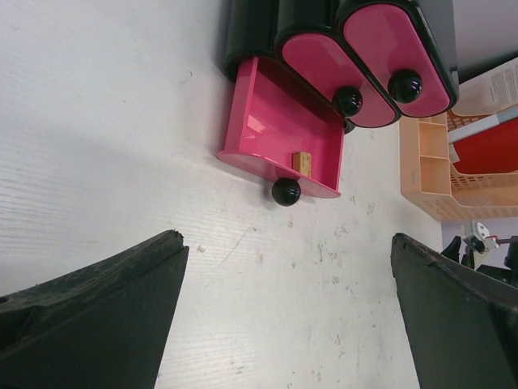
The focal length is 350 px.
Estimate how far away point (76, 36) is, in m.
0.23
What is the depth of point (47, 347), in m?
0.07
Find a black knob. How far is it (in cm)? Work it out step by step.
Location: (406, 84)
Opposite edges: (388, 86), (422, 86)
Size in the image = 422 - 388 = 34 px
Actual size ≈ 2.9 cm
Distance from the camera = focal length * actual size / size in the image = 350 * 2.9 / 34 = 29.9 cm
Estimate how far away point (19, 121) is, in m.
0.20
